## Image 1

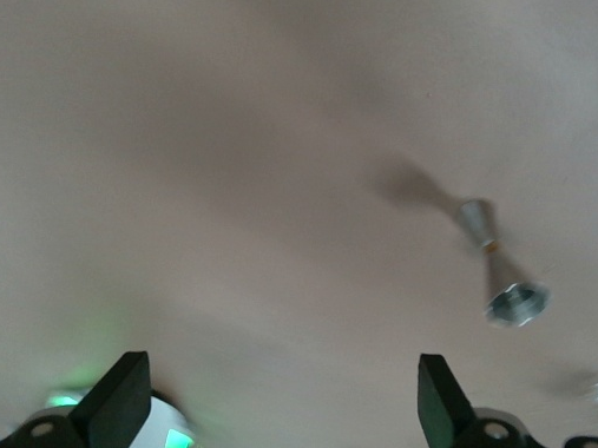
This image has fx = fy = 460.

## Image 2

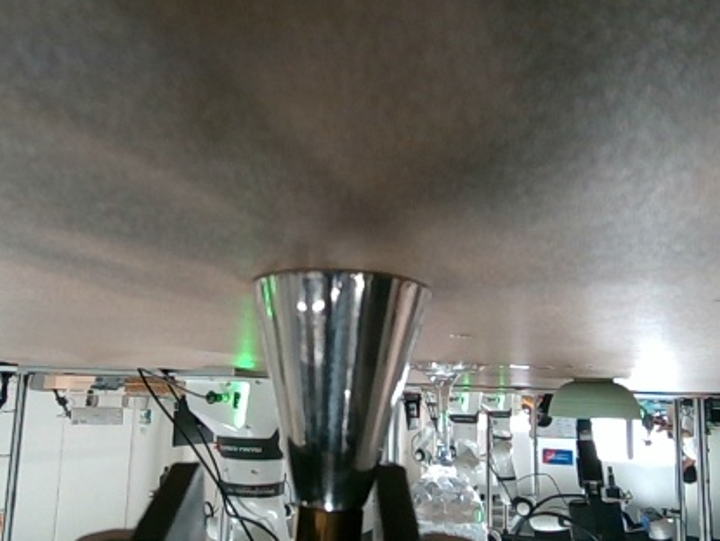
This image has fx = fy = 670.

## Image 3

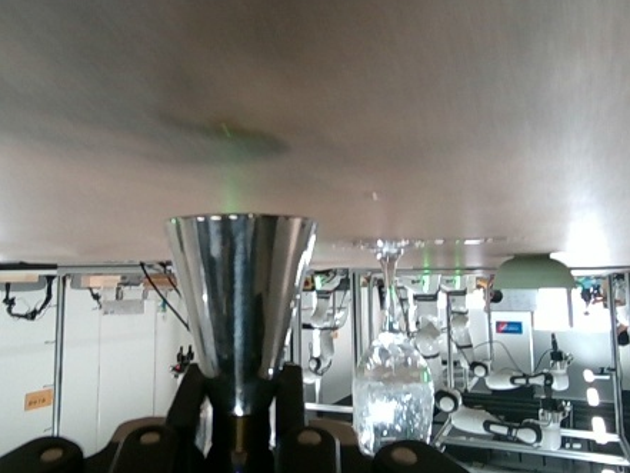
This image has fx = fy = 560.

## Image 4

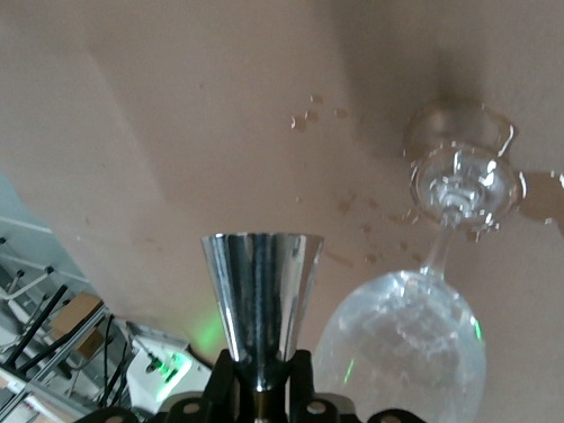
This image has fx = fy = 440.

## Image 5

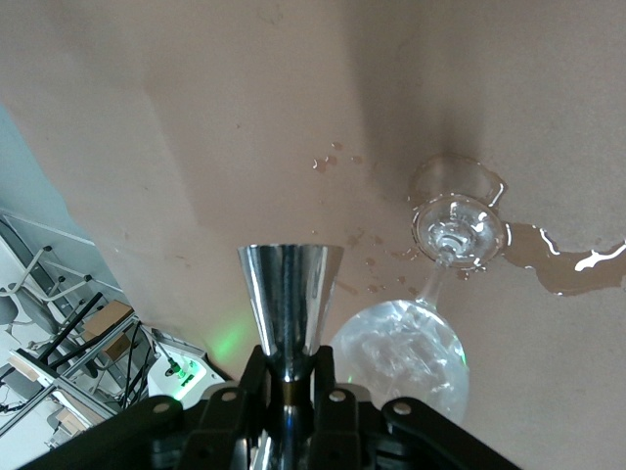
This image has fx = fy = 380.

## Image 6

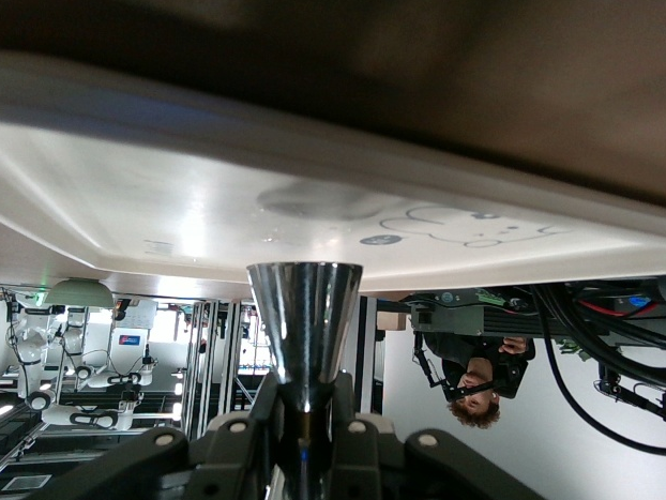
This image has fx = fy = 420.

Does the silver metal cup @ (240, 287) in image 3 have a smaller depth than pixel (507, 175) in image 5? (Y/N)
Y
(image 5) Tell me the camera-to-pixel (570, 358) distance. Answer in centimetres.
31.0 cm
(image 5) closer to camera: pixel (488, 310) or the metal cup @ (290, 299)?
The metal cup @ (290, 299)
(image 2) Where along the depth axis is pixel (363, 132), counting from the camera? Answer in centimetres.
6.6 cm
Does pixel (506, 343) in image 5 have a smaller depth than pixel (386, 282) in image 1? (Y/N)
Y
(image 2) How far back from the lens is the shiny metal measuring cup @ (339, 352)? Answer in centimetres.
13.6 cm
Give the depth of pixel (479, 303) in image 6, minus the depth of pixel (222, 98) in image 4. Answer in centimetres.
8.0 cm
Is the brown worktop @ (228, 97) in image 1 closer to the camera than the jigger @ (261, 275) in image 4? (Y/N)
N
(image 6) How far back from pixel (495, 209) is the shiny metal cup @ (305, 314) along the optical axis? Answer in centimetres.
3.3 cm
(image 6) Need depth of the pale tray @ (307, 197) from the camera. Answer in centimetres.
12.2 cm
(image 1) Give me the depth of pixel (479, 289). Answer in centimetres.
51.5 cm
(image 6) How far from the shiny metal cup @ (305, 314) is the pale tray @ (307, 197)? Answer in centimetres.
3.5 cm
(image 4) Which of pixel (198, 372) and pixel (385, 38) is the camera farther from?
Pixel (198, 372)
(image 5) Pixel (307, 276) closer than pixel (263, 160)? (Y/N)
Y
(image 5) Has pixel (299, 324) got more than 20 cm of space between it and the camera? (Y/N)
N
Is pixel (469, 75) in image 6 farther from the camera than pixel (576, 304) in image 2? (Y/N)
N
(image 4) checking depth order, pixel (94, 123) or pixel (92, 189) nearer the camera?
Pixel (94, 123)
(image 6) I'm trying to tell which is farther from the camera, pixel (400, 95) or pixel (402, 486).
Pixel (402, 486)
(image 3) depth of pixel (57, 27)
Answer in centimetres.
7.0 cm
